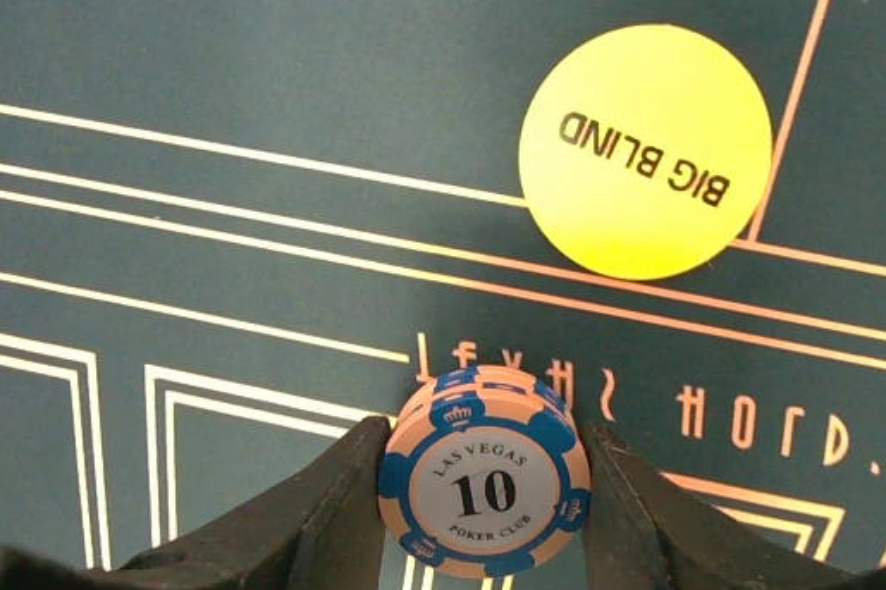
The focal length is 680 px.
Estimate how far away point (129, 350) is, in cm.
16.5
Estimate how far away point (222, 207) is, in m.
0.149
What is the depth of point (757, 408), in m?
0.149
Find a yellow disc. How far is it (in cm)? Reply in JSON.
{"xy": [646, 150], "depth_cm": 13.1}
